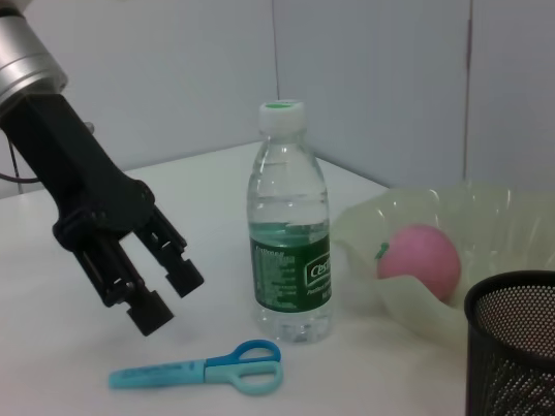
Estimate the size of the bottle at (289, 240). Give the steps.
True size ≈ 18.1 cm
Opposite edges: (281, 101), (295, 342)
Size in the image = √((295 - 281)² + (342 - 101)²) = 241 px
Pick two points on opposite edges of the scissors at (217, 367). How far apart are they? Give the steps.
True size ≈ 9.9 cm
Opposite edges: (142, 367), (281, 367)
Size in the image = 281 - 142 = 139 px
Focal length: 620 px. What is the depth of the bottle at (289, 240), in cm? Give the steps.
Distance from the camera = focal length × true size / size in the image = 620 × 18.1 / 241 = 46.6 cm
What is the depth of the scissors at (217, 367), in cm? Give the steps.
Distance from the camera = focal length × true size / size in the image = 620 × 9.9 / 139 = 44.2 cm
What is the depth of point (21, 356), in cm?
48.8
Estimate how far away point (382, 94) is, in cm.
73.2
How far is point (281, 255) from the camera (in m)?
0.44
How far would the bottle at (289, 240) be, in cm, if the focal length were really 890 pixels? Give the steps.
Distance from the camera = focal length × true size / size in the image = 890 × 18.1 / 241 = 66.8 cm
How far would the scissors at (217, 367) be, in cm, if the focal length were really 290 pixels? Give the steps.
Distance from the camera = focal length × true size / size in the image = 290 × 9.9 / 139 = 20.7 cm
